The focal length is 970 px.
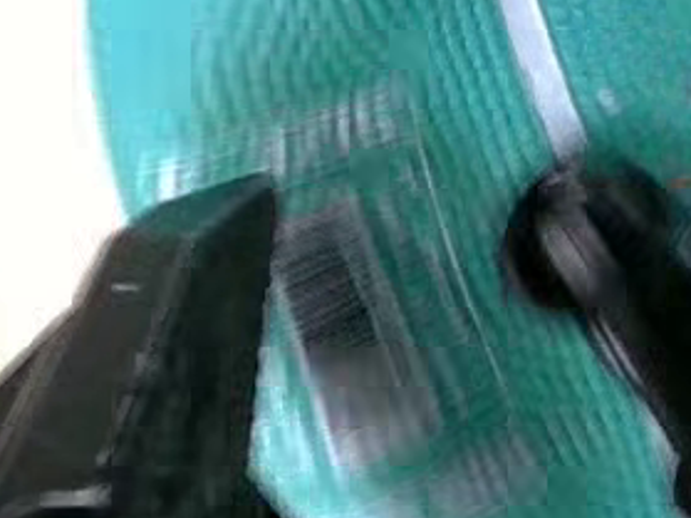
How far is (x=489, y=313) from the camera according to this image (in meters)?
0.122

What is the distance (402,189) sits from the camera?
0.120 metres

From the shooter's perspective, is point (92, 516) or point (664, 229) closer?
point (92, 516)

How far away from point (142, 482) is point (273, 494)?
5.9cm

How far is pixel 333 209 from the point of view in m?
0.119

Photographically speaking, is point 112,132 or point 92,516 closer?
point 92,516

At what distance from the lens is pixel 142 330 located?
7.2 cm

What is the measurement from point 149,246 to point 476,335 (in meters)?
0.054

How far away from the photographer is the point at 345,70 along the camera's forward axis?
11.7cm

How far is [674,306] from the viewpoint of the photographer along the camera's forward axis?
116 mm

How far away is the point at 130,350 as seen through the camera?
0.070 metres

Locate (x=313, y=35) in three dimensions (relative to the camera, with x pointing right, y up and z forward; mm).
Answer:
(-4, 27, 115)

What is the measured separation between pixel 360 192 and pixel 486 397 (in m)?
0.030

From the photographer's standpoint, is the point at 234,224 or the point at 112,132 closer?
the point at 234,224

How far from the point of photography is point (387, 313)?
4.76 inches

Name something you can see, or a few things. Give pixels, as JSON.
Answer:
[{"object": "needle", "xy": [588, 261]}]

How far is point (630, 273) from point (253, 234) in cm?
4.7

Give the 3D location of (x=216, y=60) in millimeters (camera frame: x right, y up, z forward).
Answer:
(-15, 24, 116)
